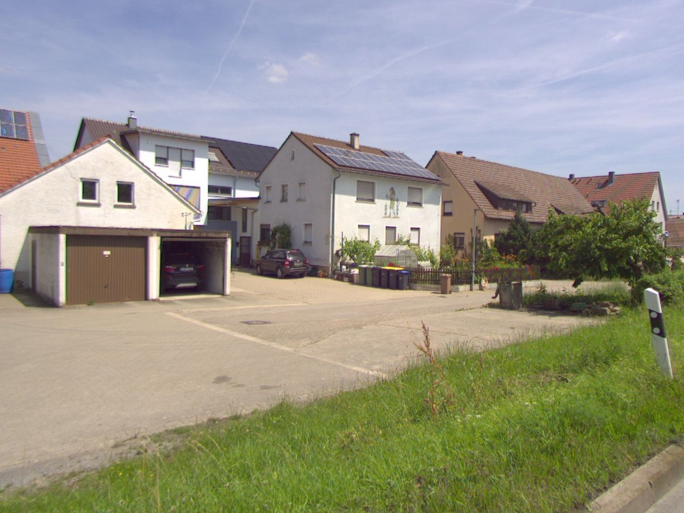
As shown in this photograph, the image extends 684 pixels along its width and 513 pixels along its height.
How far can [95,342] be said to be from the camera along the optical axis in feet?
33.5

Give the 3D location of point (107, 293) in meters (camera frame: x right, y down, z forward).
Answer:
(-7.95, 1.19, 16.87)

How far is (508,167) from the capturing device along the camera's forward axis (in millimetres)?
50983

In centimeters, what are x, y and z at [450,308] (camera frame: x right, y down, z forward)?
(386, 179, 1746)

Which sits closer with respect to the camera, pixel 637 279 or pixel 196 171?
pixel 637 279

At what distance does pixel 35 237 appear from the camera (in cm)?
1904

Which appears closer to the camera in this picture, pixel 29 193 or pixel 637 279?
pixel 637 279

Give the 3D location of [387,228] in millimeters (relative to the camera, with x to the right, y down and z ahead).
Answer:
(3140, -1849, 33704)

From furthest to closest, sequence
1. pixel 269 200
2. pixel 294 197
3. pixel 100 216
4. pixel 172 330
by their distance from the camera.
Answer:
pixel 269 200
pixel 294 197
pixel 100 216
pixel 172 330

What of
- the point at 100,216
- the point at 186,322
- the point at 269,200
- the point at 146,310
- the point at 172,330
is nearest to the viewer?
the point at 172,330

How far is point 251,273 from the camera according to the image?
3275cm

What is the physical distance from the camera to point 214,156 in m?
40.2

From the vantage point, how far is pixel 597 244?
15287 millimetres

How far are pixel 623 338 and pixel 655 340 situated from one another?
54 cm

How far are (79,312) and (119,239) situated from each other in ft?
9.98

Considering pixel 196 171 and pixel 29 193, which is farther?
pixel 196 171

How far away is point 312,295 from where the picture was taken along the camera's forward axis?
22.0 metres

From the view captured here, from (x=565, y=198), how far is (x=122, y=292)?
1938 inches

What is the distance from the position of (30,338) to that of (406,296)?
15.3 meters

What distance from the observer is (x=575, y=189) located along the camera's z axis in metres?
58.0

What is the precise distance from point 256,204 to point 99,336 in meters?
26.7

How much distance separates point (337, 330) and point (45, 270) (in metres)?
11.5

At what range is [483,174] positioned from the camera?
150 feet
